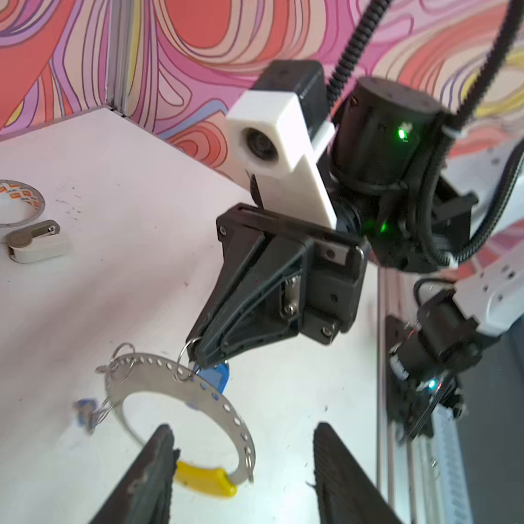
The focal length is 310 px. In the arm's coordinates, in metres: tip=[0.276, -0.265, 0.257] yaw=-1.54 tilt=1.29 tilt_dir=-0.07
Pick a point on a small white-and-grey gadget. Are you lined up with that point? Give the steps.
Small white-and-grey gadget: pixel (37, 243)
Going straight down, the gripper lands: below the picture
Offset right in the picture ≈ -0.189 m
Offset up in the picture ≈ 0.264 m
Picture right, in the arm's axes = (cos(yaw), sin(yaw)) = (cos(-1.54), sin(-1.54)) = (0.031, -1.000)
Picture up, in the arm's axes = (-sin(yaw), cos(yaw)) = (1.000, 0.031)
Move = offset right · picture right + offset up · picture up = -0.189 · (0.031, -1.000) + 0.264 · (1.000, 0.031) = (0.258, 0.197) m
Goal = tip + move = (0.276, -0.265) + (0.258, 0.197) = (0.534, -0.068) m
Distance to move = √(0.258² + 0.197²) = 0.325 m
Lined up (within 0.02 m)? 0.325 ≥ 0.02, so no
